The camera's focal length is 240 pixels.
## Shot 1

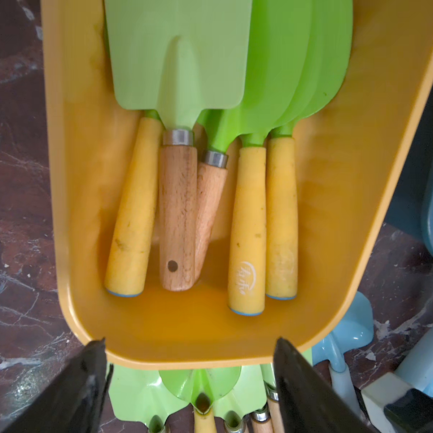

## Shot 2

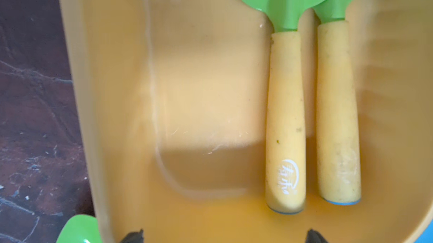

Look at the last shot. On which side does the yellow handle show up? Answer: right
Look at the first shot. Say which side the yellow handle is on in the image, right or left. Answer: left
